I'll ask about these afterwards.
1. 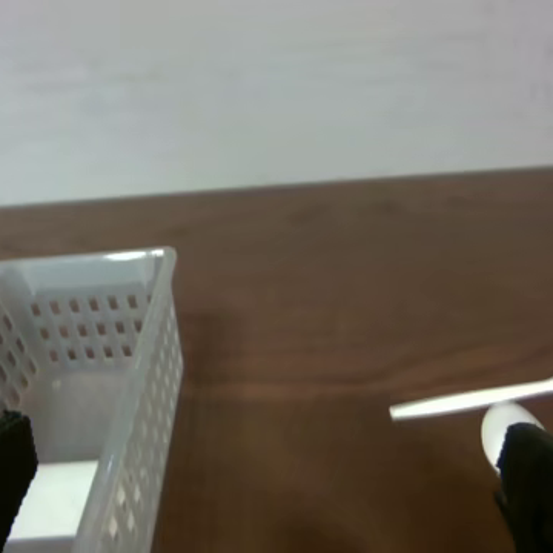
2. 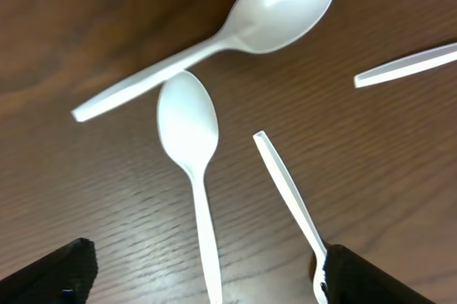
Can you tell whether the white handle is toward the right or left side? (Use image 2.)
left

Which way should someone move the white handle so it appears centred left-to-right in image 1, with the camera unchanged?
left

